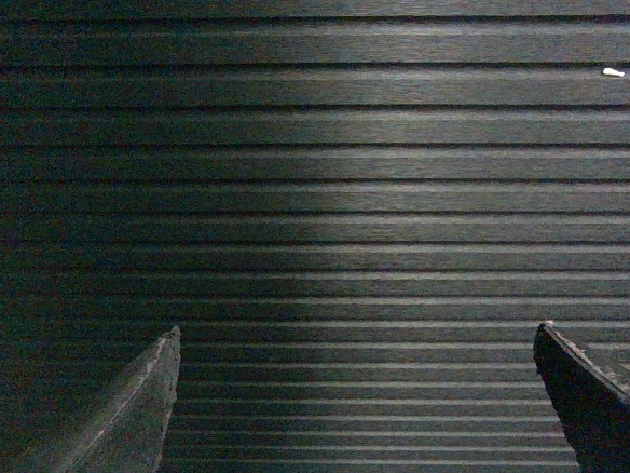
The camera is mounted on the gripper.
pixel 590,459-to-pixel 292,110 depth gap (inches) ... 7.2
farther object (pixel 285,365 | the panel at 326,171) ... pixel 285,365
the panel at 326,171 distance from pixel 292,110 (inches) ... 1.7
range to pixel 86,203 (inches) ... 11.4
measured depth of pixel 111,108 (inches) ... 10.2
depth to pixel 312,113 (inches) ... 10.3
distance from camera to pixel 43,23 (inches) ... 9.3
